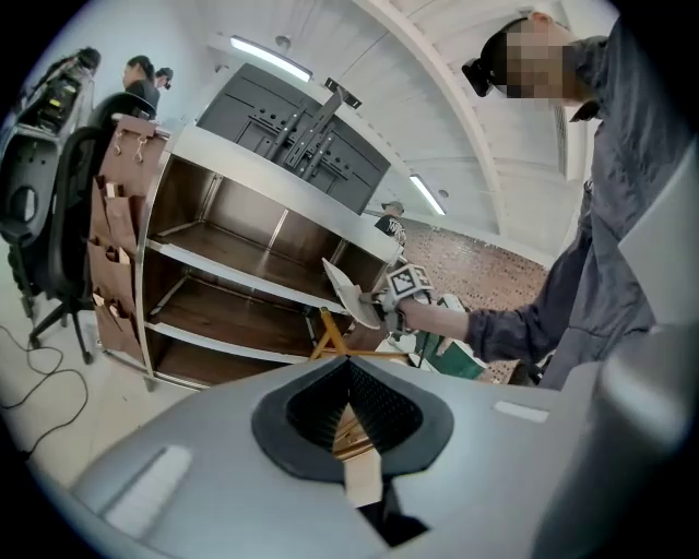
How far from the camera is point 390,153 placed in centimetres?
275.8

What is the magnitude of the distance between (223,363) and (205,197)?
0.798 metres

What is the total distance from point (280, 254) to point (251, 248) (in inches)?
6.31

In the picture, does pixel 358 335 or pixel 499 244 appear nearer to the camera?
pixel 358 335

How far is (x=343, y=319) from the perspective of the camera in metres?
0.673

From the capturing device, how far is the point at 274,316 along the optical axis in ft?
2.713

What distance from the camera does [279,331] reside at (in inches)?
29.11

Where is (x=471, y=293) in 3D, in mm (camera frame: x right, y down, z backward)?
(2561, 315, -3036)

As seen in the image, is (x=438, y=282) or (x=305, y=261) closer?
(x=305, y=261)

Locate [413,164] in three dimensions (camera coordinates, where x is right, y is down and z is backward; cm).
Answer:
(127.0, -230.7, -282.2)

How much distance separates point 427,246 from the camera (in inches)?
170.91

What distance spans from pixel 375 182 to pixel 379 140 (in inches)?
95.53

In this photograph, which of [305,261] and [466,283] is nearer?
[305,261]

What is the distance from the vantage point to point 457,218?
3645mm

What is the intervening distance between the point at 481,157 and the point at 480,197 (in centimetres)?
129.4

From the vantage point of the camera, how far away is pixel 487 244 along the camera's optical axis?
119.47 inches

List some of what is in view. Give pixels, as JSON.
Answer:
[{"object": "slipper", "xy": [341, 289]}]

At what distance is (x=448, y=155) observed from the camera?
6.775 feet
